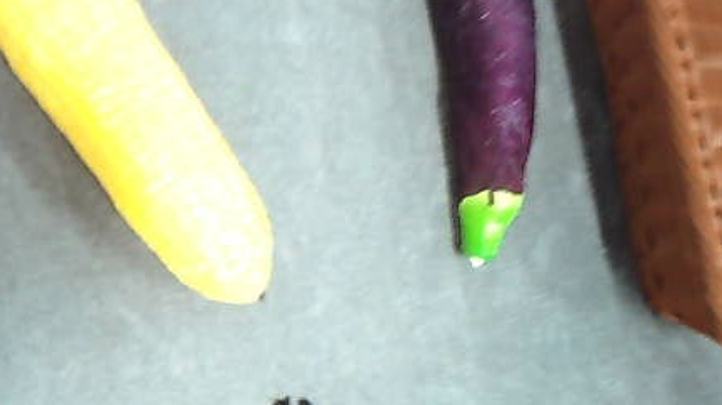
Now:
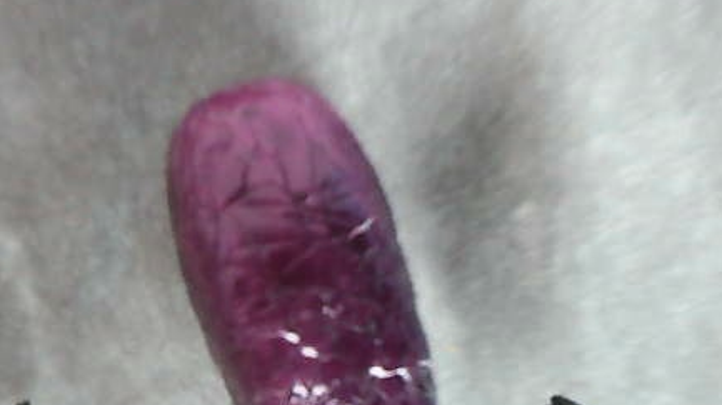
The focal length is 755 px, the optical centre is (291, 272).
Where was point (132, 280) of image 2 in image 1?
out of view
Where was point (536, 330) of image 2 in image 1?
[552, 49]
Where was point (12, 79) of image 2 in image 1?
out of view
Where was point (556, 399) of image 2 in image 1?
on the gripper
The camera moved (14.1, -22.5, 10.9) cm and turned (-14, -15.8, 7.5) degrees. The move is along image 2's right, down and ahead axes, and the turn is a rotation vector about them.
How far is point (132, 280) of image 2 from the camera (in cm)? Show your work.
Same point in image 1: out of view, so can't triangulate
Estimated depth ~ 15.8 cm
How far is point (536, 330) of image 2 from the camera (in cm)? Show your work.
Same point in image 1: (552, 49)
Lens distortion: small
With the camera's turn undone = (552, 49) rotated by (14, 15.8, -7.5) degrees = (816, -290)
Disparity in y = -290 - 330 = -620 px
Pixels from centre = -290 - 272 = -562 px
Depth = (focal length * move down - pixels from centre * move ahead) / disparity = (755 * (-22.5) - (-562) * 10.9) / (-620) = (-16987.5 - (-6125.8)) / (-620) = -10861.7 / (-620) = 17.5 cm
